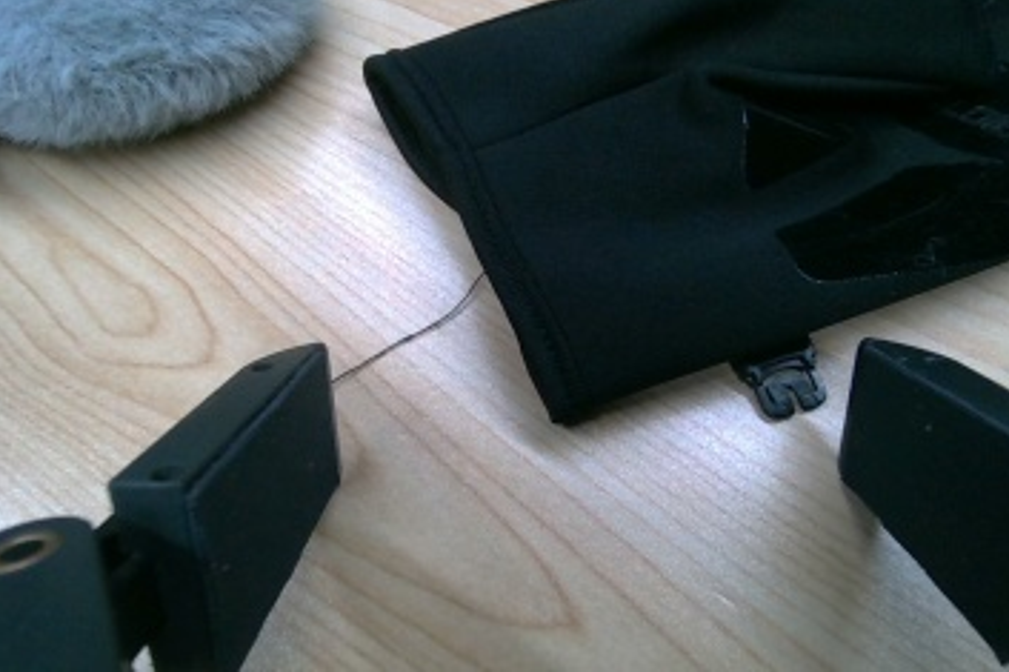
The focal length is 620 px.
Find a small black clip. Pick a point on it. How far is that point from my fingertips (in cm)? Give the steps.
Where the fingertips would meet: pixel (582, 364), depth ≈ 11.2 cm
Small black clip: pixel (781, 376), depth ≈ 10.6 cm
Ahead = object depth − fingertip depth = 10.6 − 11.2 = -0.6 cm
Right of the fingertips ≈ 3.4 cm
Down from the fingertips ≈ 0.2 cm
Total distance = √(ahead² + right² + down²) = √((-0.6)² + 3.4² + 0.2²) = 3.5 cm
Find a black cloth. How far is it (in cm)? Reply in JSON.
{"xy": [730, 161], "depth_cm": 11.6}
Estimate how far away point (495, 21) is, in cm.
12.8
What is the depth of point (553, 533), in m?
0.10
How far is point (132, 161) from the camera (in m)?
0.13
